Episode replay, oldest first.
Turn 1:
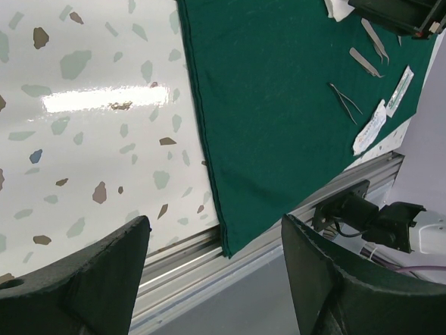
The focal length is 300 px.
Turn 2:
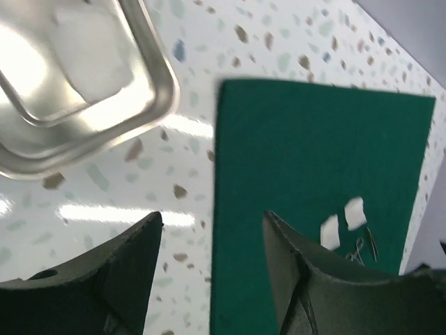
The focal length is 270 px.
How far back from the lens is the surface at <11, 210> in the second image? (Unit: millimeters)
241 mm.
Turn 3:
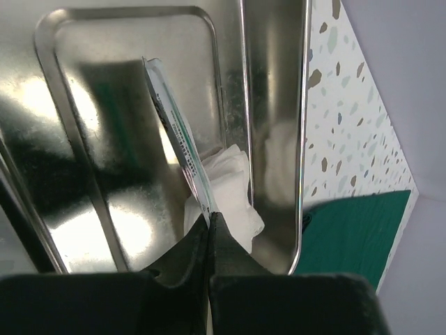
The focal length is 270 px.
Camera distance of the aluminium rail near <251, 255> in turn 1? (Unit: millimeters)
458 mm or so.
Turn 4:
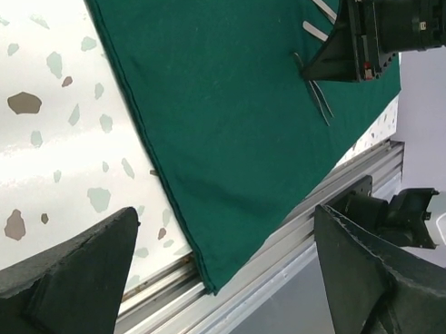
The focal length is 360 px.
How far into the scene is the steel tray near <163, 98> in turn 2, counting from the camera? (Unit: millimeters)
269 mm, roughly.
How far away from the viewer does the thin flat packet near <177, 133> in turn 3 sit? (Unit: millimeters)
I'd estimate 119 mm.
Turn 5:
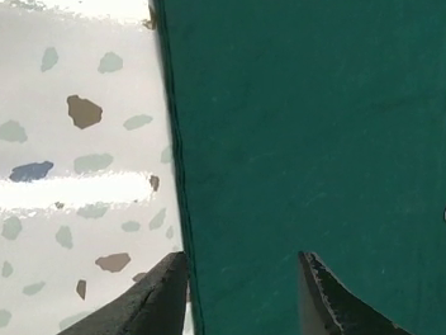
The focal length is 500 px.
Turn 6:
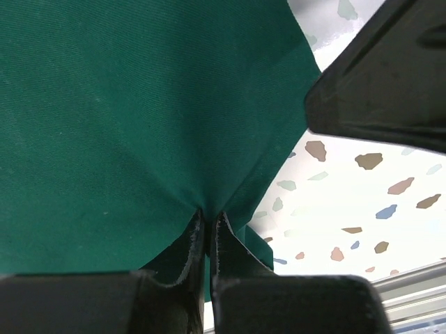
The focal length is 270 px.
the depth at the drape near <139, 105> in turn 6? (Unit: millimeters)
Around 116 mm.
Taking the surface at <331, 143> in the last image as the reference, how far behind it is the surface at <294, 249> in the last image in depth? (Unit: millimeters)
It's 57 mm deeper.
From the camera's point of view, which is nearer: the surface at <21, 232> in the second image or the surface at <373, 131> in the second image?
Going with the surface at <21, 232> in the second image.
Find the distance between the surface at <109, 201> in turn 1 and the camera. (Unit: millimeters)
Approximately 261 mm.
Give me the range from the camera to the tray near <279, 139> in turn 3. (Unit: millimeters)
Roughly 192 mm from the viewpoint.
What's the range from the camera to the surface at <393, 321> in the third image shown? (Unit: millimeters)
Around 828 mm.
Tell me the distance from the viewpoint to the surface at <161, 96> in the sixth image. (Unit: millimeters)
The depth is 111 mm.
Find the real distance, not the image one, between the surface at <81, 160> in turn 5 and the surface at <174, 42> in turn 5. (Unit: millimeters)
Somewhere around 77 mm.
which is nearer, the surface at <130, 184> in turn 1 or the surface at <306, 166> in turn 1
The nearer one is the surface at <130, 184> in turn 1.
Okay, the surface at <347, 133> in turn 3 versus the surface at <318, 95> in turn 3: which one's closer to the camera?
The surface at <318, 95> in turn 3 sits closer.
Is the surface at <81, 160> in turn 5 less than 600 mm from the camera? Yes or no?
Yes
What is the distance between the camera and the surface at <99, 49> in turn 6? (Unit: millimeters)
Depth: 108 mm.
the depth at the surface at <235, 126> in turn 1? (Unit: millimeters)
It's about 317 mm away.
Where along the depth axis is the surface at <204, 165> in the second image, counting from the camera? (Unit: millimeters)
The depth is 337 mm.
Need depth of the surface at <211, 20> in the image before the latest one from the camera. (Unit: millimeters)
I'd say 274 mm.
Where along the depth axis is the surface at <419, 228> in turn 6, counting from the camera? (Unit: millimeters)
The surface at <419, 228> in turn 6 sits about 233 mm away.
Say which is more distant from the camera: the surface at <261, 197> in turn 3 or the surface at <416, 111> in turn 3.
That would be the surface at <416, 111> in turn 3.
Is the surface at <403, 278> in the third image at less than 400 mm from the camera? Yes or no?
No
